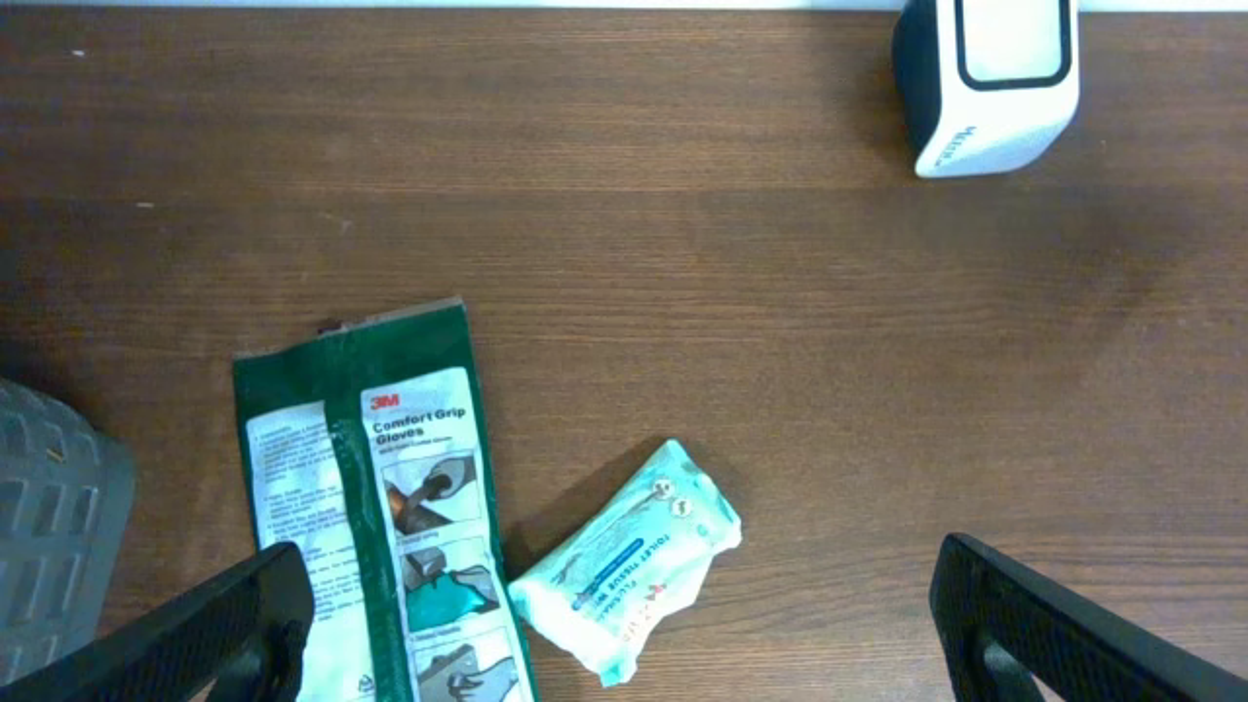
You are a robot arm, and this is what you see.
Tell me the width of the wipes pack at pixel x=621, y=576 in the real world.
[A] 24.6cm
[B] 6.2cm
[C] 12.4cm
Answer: B
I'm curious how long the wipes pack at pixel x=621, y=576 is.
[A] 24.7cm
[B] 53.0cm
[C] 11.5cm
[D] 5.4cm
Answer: C
